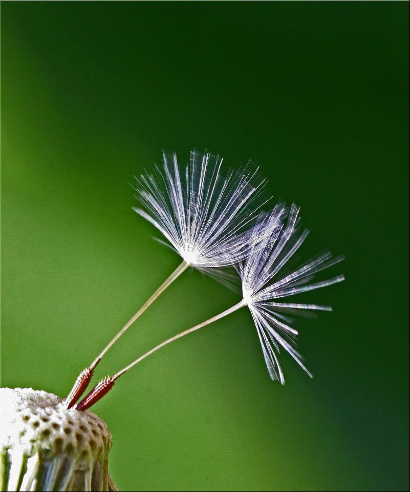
Taking depth into account, what's the distance between the dandelion seed @ (263, 291) and the spot at (244, 376)? -> 2 cm
Tell me the distance between the camera and the reddish brown seed body @ (79, 387). -> 4 cm
What's the z-distance of the dandelion seed @ (263, 291) from the camera? -> 5 cm
What's the camera depth reading for the spot at (114, 70)? -> 7 cm
Tell me the distance between the camera and the spot at (59, 22). -> 6 cm
I'd like to know the distance between the reddish brown seed body @ (79, 387) and the spot at (114, 70). -> 3 cm
Estimate depth: the spot at (244, 376). -> 7 cm
